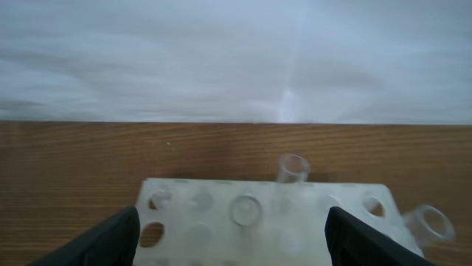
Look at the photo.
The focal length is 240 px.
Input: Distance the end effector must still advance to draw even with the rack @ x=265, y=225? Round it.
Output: 0.05 m
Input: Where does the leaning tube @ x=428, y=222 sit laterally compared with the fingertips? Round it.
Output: right: 0.20 m
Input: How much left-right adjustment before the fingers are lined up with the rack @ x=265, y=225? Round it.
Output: right: 0.02 m
